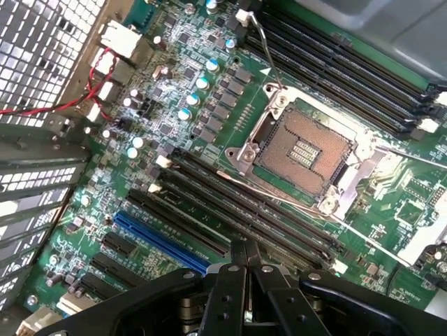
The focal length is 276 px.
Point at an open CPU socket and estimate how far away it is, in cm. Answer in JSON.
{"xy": [303, 148], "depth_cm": 20.7}
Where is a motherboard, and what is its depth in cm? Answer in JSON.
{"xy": [175, 90], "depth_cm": 21.2}
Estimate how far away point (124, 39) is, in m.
0.182
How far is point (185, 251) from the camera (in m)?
0.216
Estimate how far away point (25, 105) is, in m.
0.160
